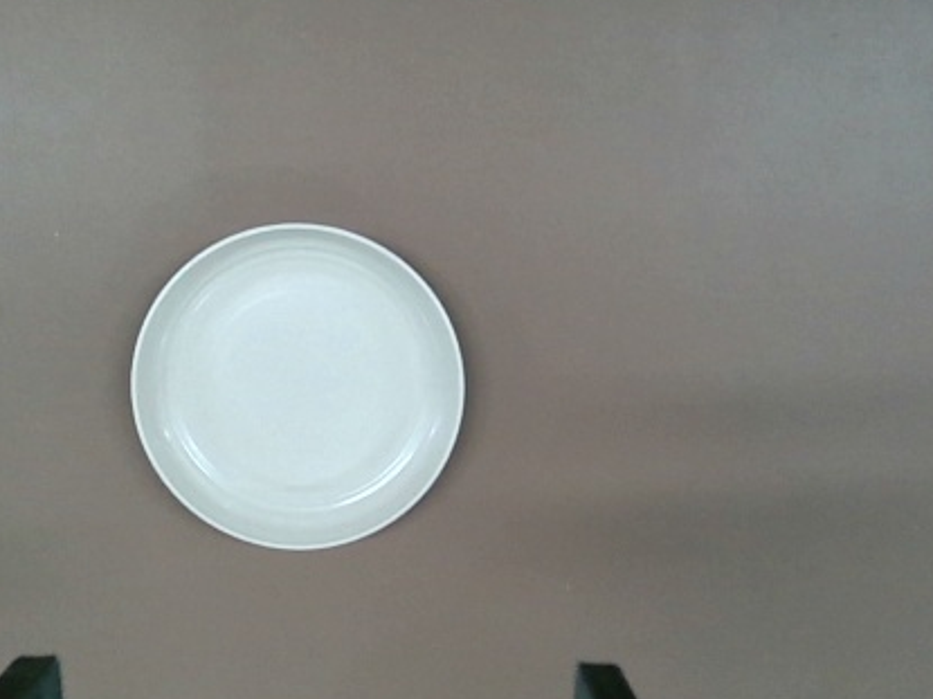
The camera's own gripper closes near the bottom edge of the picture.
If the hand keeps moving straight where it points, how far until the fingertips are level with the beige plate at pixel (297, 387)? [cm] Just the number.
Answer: 38.0
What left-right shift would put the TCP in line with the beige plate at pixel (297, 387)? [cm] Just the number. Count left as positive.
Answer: +3.9
